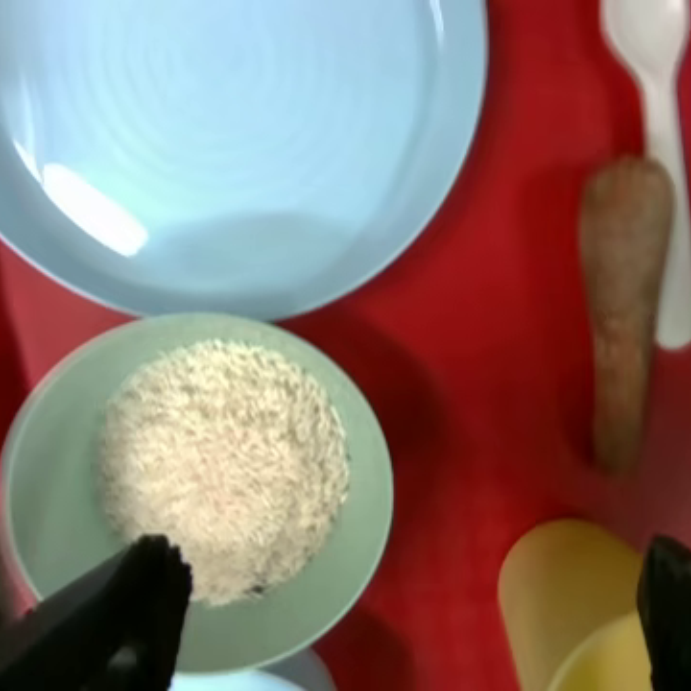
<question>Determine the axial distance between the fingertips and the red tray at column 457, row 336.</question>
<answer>Approximately 6.0 inches</answer>
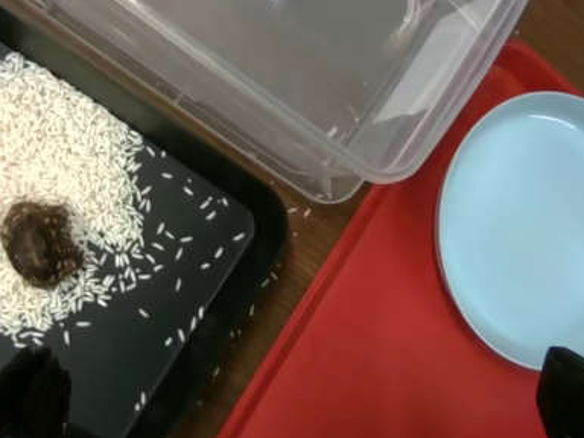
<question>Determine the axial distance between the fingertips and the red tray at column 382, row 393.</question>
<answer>Approximately 6.0 inches</answer>
